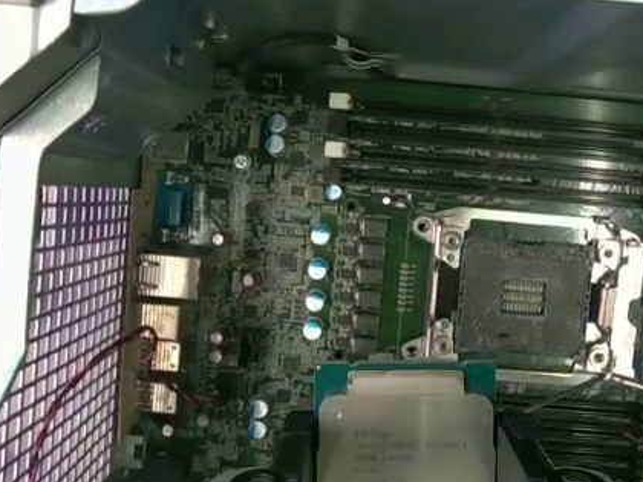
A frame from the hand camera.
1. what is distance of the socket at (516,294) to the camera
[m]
0.266 m
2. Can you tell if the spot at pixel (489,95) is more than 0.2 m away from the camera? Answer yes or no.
Yes
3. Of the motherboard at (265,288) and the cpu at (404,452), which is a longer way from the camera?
The motherboard
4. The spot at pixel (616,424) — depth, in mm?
268 mm
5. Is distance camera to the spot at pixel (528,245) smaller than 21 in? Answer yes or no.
Yes
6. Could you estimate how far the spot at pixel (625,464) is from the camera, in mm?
267 mm
